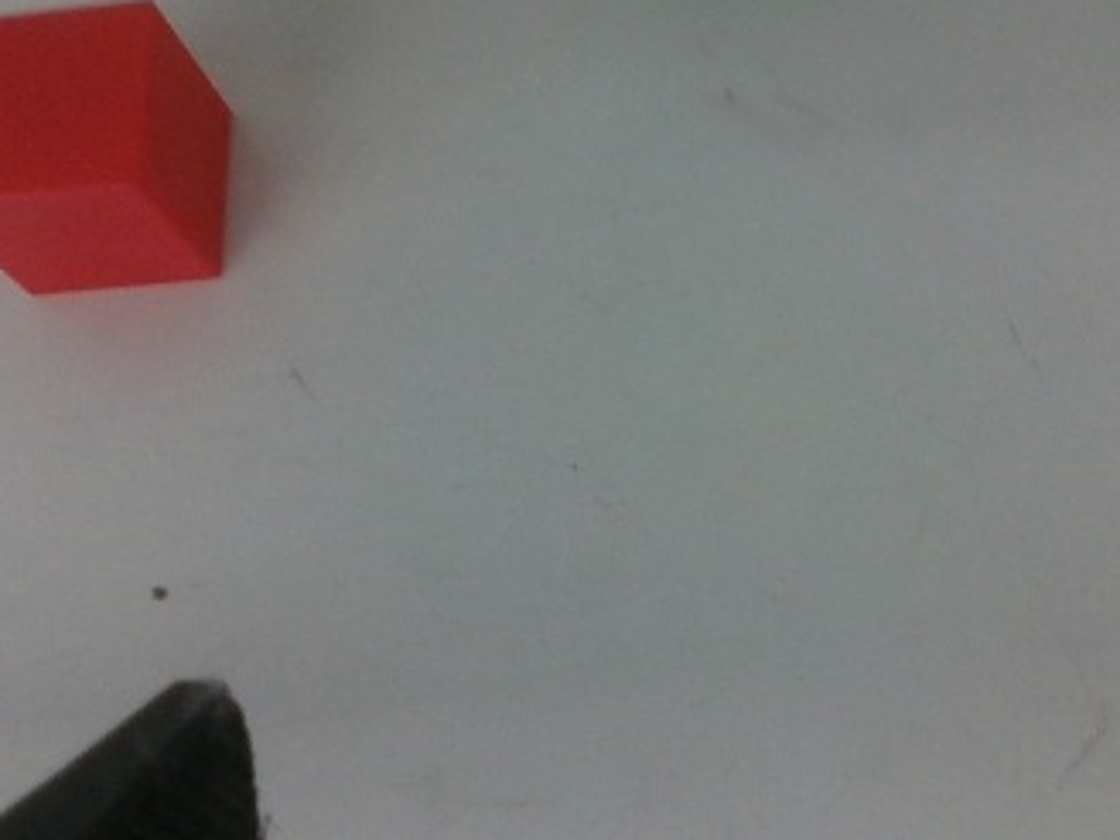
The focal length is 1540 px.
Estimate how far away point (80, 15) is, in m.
0.37
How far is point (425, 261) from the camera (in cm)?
39.2
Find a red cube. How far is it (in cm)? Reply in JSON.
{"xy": [80, 145], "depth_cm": 35.7}
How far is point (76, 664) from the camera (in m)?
0.36
